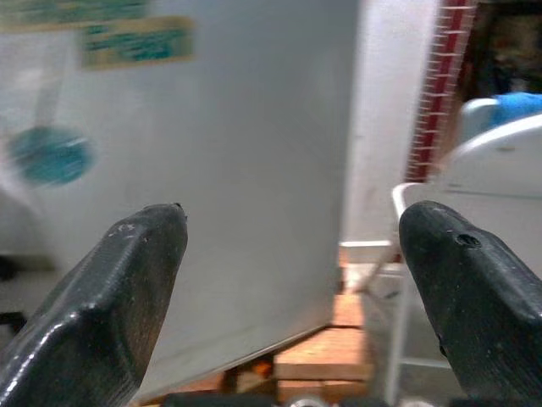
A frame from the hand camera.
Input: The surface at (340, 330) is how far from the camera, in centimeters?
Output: 80.3 cm.
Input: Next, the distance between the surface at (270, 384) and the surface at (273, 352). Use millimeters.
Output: 126 mm.
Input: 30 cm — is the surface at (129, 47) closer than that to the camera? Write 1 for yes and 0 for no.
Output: 0
